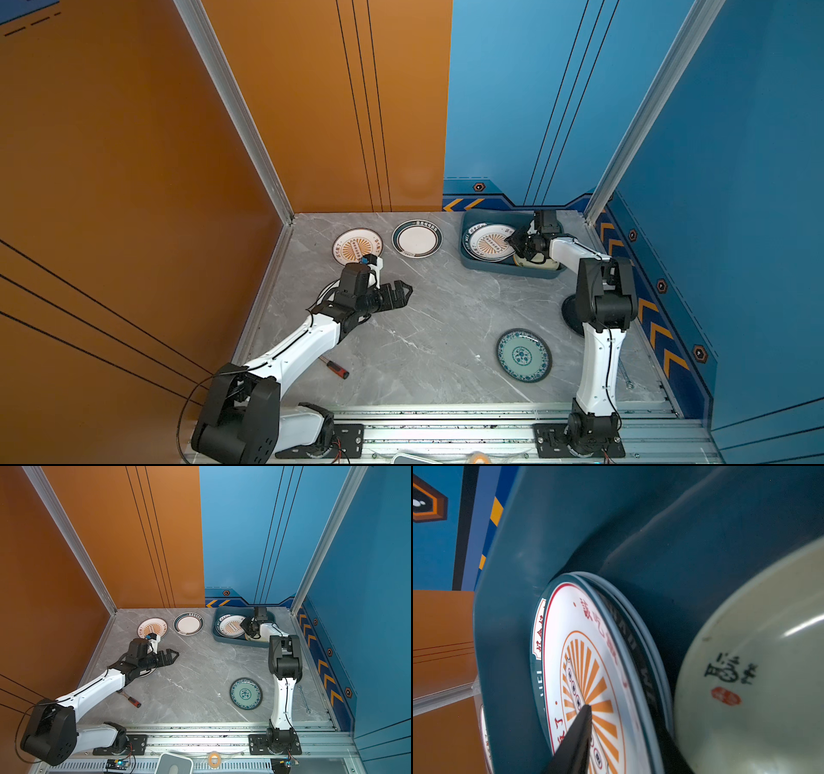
The cream plate seen at (791, 678) lies roughly 3 in from the fingertips.
Relative to the end effector, the orange-sunburst plate seen at (588, 665) falls on the left.
Relative to the camera, the orange-sunburst plate seen at (588, 665) sits at a depth of 5 in.
